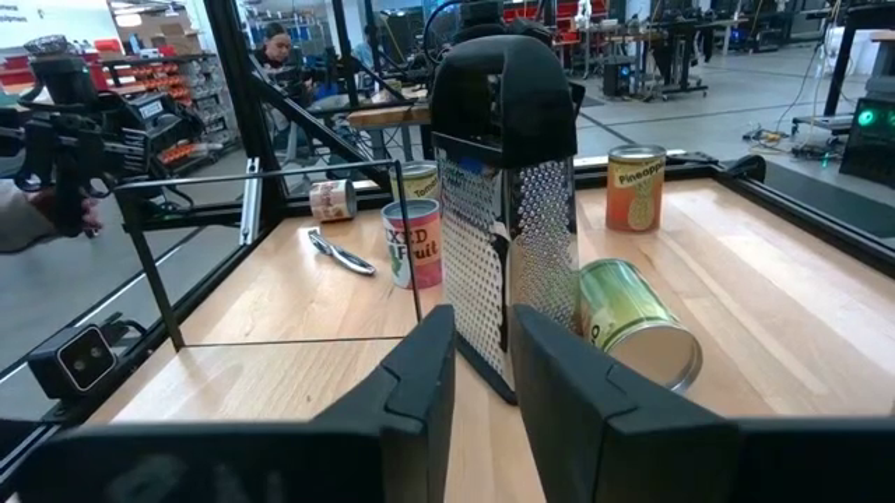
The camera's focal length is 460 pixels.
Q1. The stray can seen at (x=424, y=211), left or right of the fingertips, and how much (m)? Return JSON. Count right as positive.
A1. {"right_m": -0.037}

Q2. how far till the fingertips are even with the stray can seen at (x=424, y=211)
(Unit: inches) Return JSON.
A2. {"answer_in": 14.9}

